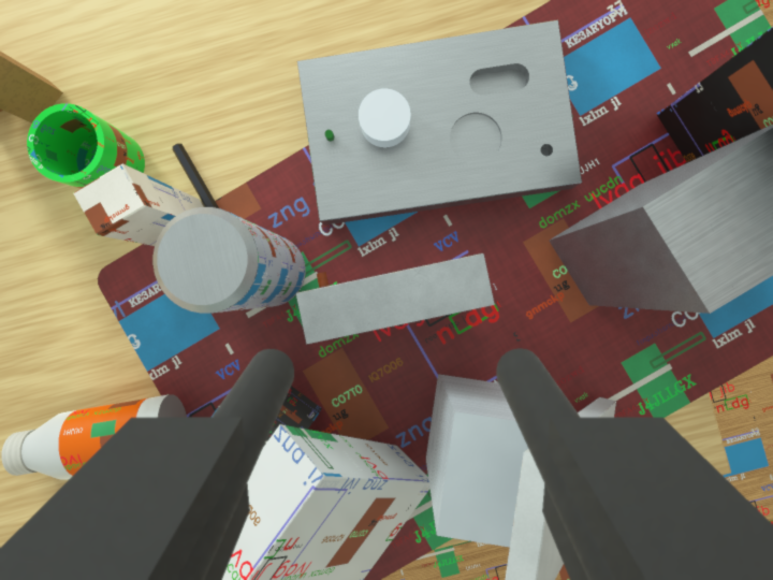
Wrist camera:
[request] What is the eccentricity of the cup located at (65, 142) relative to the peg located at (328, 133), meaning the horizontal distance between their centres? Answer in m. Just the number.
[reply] 0.169
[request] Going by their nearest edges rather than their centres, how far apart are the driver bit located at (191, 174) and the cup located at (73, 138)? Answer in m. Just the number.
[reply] 0.023
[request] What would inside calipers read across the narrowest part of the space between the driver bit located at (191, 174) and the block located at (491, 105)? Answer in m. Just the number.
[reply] 0.073
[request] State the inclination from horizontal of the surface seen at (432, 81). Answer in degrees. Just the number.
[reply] 0
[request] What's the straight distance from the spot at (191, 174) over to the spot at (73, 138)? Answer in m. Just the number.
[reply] 0.084
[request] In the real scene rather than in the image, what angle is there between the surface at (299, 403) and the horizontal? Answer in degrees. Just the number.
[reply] 90
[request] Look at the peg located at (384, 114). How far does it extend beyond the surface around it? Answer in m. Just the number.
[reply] 0.016
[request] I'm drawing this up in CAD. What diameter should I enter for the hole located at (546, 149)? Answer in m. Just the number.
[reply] 0.009
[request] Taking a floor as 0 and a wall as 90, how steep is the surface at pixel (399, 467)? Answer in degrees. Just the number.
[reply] 90
